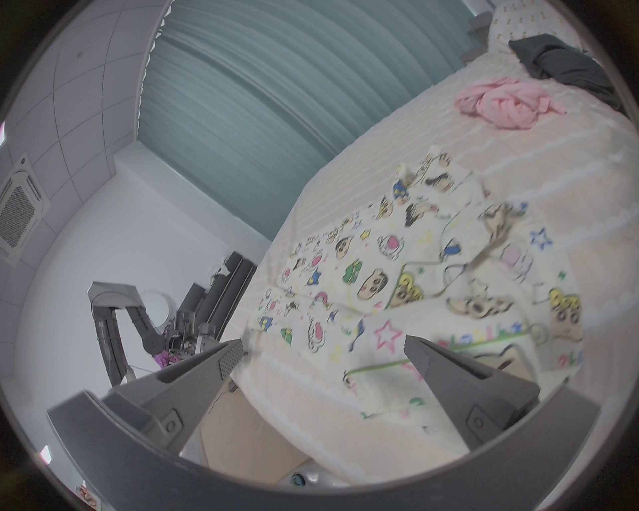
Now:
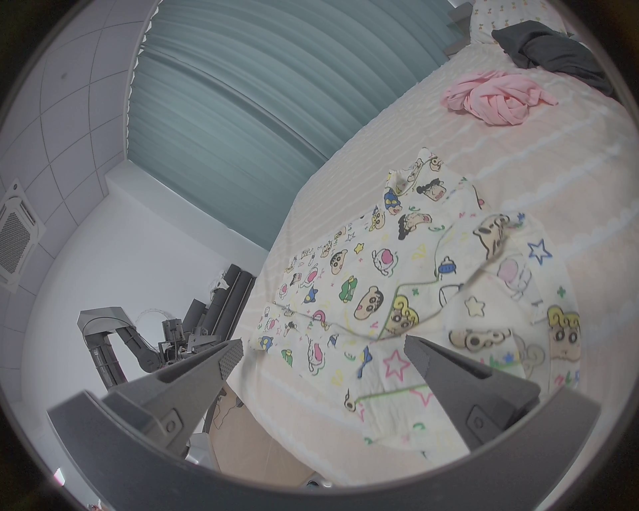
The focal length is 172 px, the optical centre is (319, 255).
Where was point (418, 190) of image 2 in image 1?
[427, 182]
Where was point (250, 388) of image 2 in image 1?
[245, 369]
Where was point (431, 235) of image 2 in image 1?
[437, 222]
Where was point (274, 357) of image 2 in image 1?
[273, 336]
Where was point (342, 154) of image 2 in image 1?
[353, 149]
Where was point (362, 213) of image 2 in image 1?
[371, 203]
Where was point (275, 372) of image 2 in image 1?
[272, 352]
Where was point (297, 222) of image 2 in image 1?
[303, 211]
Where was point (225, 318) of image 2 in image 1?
[223, 303]
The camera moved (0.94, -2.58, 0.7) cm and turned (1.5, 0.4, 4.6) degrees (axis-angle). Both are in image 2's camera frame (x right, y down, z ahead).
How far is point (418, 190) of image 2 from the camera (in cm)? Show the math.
Same point in image 1: (427, 182)
Lens distortion: too large to triangulate
Estimated depth: about 24.8 cm
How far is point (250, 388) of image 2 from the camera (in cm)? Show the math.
Same point in image 1: (245, 369)
Lens distortion: too large to triangulate
Estimated depth: about 35.7 cm
